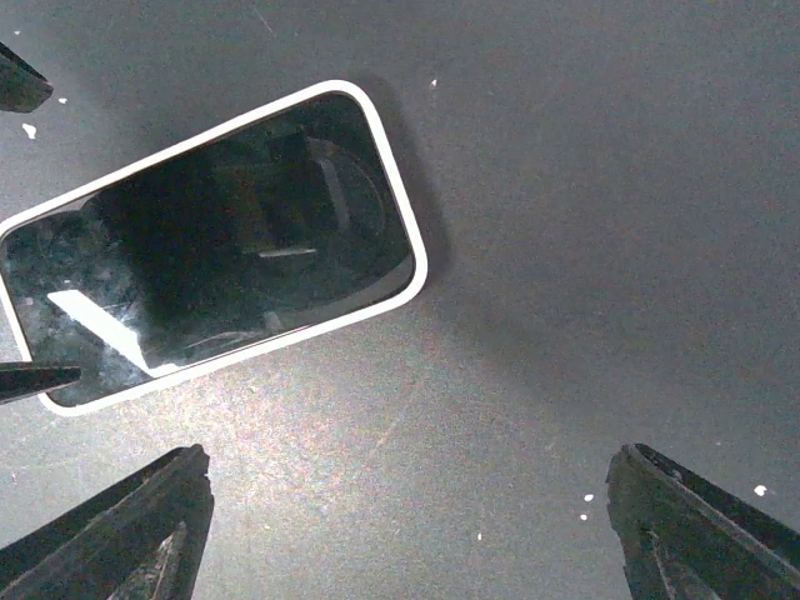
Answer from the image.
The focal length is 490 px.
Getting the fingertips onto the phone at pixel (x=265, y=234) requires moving 4.8 centimeters left, 2.0 centimeters up and 8.5 centimeters forward.
